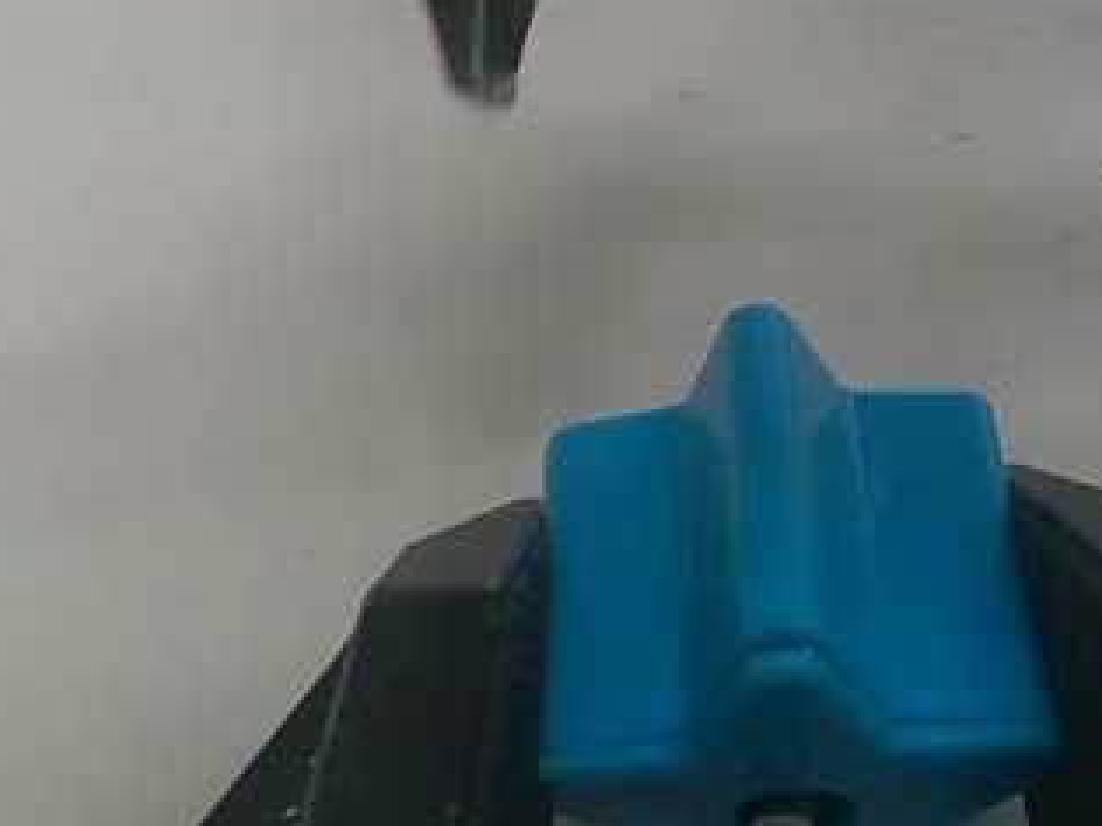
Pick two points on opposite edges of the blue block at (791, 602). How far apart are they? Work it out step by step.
True size: about 3.1 cm
Edge pixels: (773, 308), (803, 797)
Size in pixels = sqrt((803 - 773)^2 + (797 - 308)^2) = 490 px
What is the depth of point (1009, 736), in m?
0.077
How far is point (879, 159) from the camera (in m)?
0.155
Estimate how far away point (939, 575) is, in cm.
8.5
